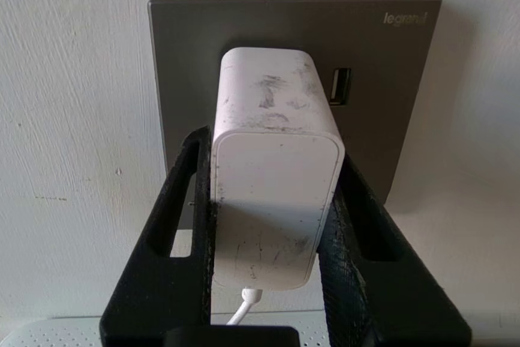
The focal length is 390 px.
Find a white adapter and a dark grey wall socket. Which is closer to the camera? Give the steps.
White adapter: at (277, 144), depth ≈ 9.0 cm
Dark grey wall socket: at (363, 35), depth ≈ 12.7 cm
Depths: 9.0 < 12.7
Answer: white adapter
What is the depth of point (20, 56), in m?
0.14
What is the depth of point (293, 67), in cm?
11.8
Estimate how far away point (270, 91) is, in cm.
10.4
